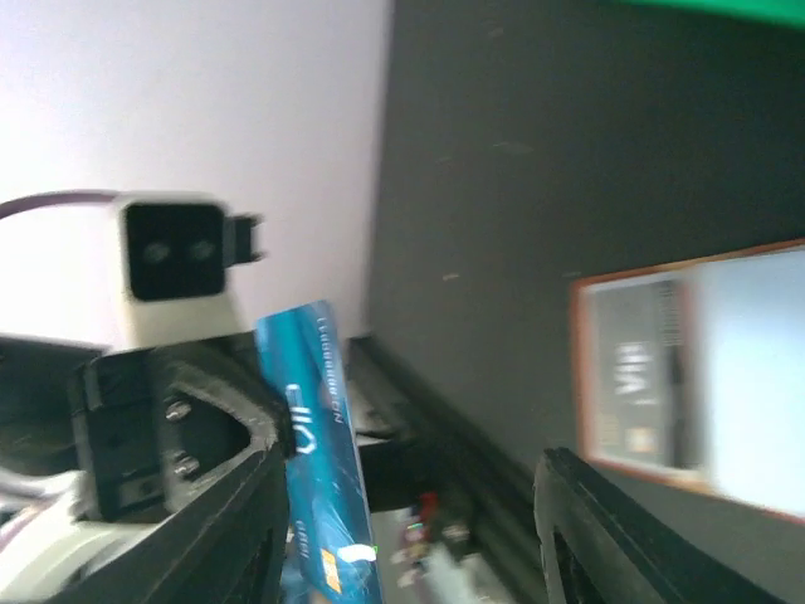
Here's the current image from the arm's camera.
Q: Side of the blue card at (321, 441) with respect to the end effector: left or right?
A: left
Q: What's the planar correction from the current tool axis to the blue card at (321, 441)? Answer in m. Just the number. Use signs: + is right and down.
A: [-0.02, +0.02]
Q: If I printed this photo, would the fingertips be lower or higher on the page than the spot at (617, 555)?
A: higher
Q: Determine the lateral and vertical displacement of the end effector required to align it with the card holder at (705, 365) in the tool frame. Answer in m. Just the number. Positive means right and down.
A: [+0.13, +0.04]
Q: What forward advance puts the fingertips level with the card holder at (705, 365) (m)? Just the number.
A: 0.11
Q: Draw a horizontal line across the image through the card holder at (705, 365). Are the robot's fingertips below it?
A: yes
